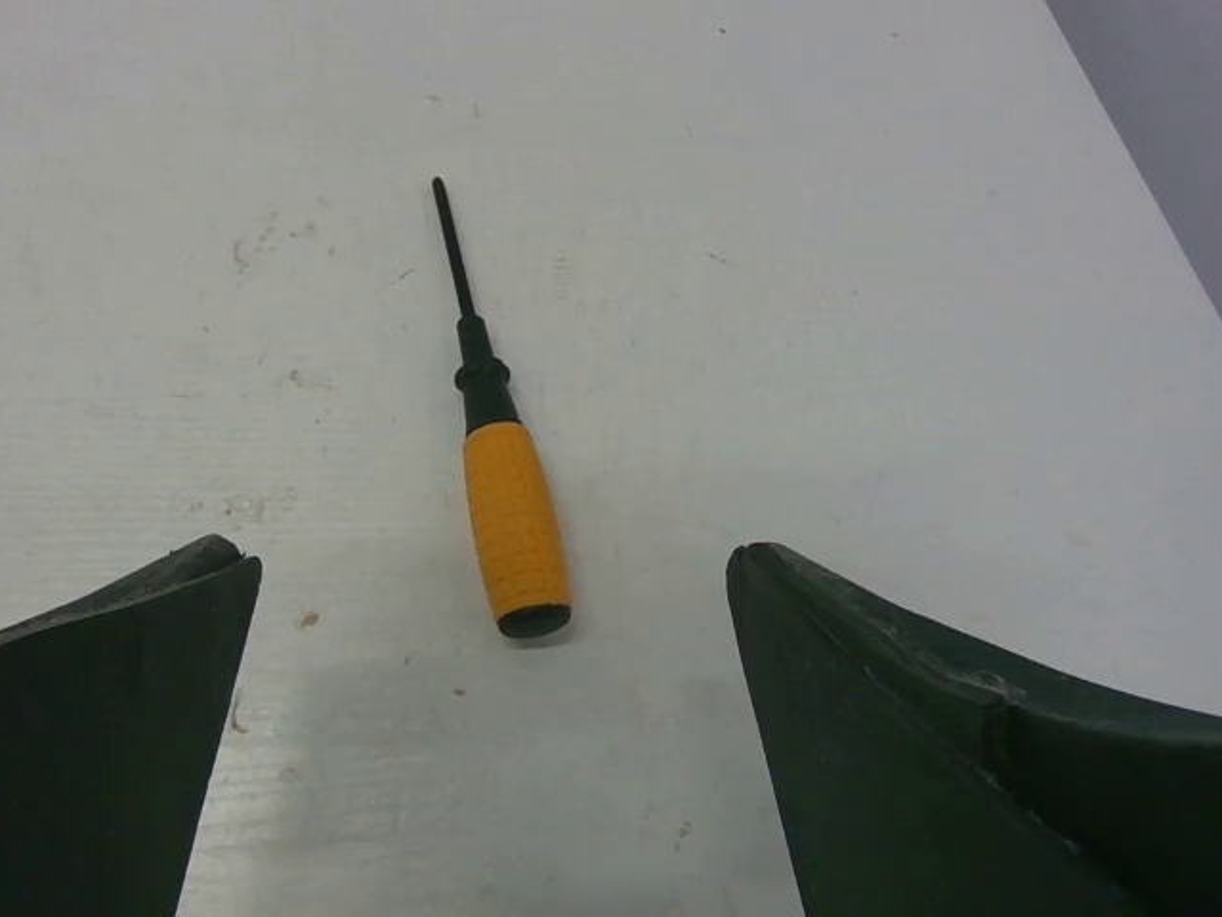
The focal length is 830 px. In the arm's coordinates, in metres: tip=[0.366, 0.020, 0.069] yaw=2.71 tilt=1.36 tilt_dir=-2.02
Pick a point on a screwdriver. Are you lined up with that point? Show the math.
Screwdriver: at (520, 564)
Going straight down, the gripper lands at: (469, 657)
Offset right in the image ≈ 0.011 m
Offset up in the image ≈ 0.017 m
Image right, in the arm's axes = (cos(yaw), sin(yaw)) = (cos(2.71), sin(2.71)) = (-0.908, 0.418)
Image up, in the arm's axes = (-sin(yaw), cos(yaw)) = (-0.418, -0.908)
Move = offset right × image right + offset up × image up = 0.011 × (-0.908, 0.418) + 0.017 × (-0.418, -0.908) = (-0.017, -0.011) m
New position = tip + move = (0.366, 0.020) + (-0.017, -0.011) = (0.349, 0.009) m
Distance to move = √((-0.017)² + (-0.011)²) = 0.02025 m
Lined up (within 0.02 m)? 0.02025 ≥ 0.02, so no
